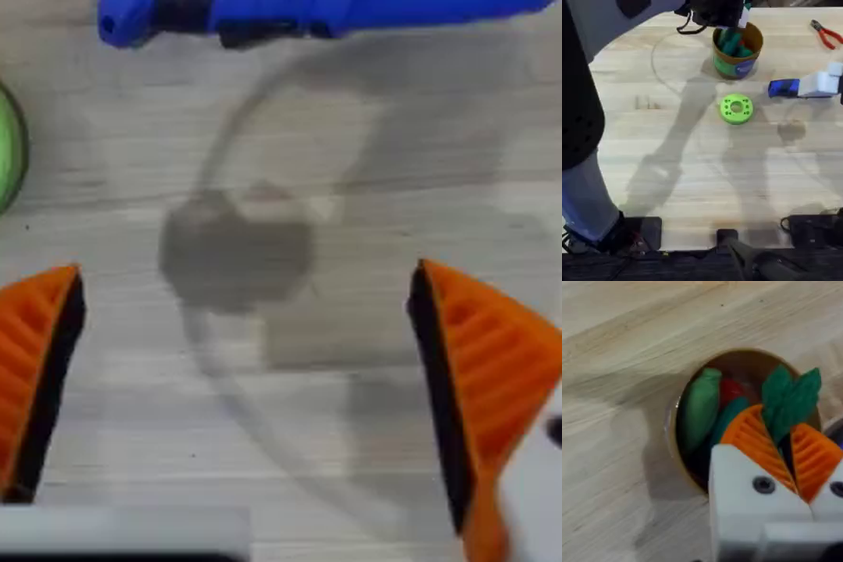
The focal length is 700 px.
Looking at this photo, what's the depth of the surface at (185,336)? 14.2 in
Kindly provide the distance between the surface at (328,391) and the surface at (216,343). 2.5 in
How far is it from the surface at (185,336) over to the surface at (342,536)? 5.3 in
I need the actual distance from the surface at (126,447) to the surface at (397,414), not the on-screen one. 5.6 in
Which lies at the greater depth: the surface at (233,6) or the surface at (328,391)? the surface at (328,391)
